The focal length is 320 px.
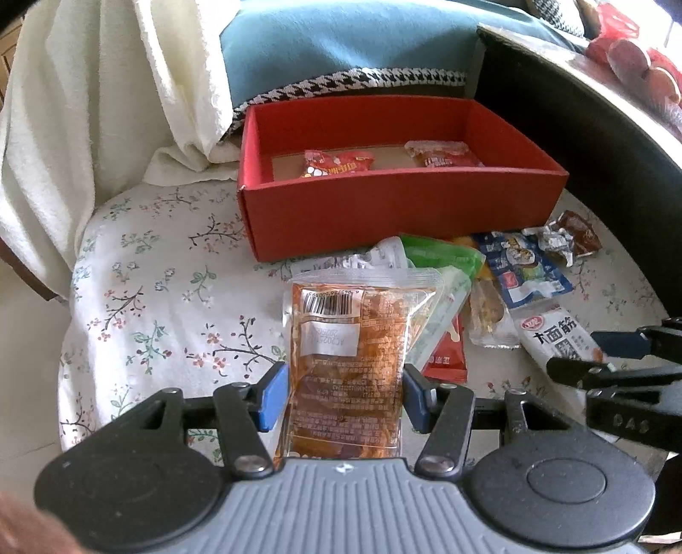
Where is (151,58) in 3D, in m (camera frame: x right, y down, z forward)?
(-0.168, -0.208, 0.180)

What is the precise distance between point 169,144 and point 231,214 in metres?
0.144

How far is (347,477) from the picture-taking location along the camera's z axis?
0.188 feet

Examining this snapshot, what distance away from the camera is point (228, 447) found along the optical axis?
6.5 cm

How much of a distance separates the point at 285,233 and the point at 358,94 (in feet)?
0.707

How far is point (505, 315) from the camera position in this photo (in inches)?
8.64

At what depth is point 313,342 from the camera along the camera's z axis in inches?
6.04

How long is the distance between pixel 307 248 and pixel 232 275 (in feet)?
0.210

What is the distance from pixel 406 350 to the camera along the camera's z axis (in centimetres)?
14.5

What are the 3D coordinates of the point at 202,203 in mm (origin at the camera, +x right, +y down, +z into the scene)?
(-143, -94, 292)

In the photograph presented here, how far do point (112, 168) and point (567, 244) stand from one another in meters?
0.500

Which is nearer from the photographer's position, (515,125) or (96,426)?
(96,426)

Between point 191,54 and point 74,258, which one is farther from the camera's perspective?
point 74,258

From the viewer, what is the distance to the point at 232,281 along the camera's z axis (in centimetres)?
24.2

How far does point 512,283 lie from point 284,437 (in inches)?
7.99

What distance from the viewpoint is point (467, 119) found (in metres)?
0.350

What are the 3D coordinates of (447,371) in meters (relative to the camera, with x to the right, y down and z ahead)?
(0.068, 0.050, 0.198)

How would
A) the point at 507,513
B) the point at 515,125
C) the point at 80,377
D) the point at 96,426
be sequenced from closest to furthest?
the point at 507,513 → the point at 96,426 → the point at 80,377 → the point at 515,125

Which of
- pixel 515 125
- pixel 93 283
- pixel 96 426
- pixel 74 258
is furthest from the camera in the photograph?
pixel 515 125

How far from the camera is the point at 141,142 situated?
10.91 inches

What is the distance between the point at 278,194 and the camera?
0.196m

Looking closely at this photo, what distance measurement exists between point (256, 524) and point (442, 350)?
180mm

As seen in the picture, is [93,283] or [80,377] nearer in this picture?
[80,377]
